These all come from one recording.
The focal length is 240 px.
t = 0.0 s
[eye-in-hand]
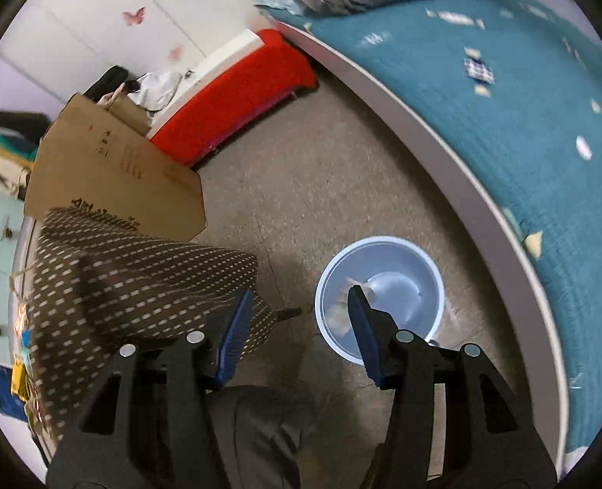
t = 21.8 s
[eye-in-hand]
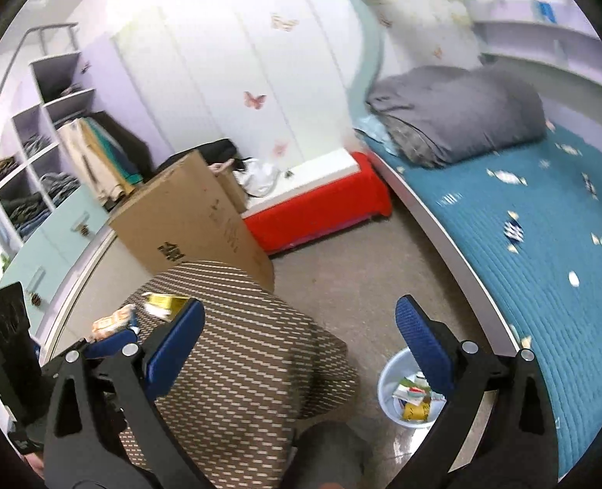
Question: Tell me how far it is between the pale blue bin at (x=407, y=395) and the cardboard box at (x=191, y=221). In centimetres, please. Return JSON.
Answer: {"estimate_cm": 101.8}

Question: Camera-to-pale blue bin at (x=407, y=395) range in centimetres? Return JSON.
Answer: {"estimate_cm": 63.7}

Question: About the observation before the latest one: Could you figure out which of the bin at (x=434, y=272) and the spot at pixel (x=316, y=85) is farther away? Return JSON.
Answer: {"estimate": "spot at pixel (x=316, y=85)"}

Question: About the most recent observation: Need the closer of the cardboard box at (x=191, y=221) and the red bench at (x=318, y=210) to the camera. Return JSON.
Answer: {"estimate": "cardboard box"}

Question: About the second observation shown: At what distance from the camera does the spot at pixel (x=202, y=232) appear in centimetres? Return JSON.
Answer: {"estimate_cm": 88.9}

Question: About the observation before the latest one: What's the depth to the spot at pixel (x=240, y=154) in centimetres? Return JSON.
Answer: {"estimate_cm": 106.9}

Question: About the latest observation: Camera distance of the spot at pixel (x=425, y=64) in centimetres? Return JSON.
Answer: {"estimate_cm": 100.7}

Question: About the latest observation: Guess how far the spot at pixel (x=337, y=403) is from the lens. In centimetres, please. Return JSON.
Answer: {"estimate_cm": 39.0}

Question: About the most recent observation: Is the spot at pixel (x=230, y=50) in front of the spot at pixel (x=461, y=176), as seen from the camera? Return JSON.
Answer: {"estimate": false}

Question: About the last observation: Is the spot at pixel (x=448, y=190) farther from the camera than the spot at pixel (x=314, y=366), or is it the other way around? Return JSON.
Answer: {"estimate": "spot at pixel (x=448, y=190)"}

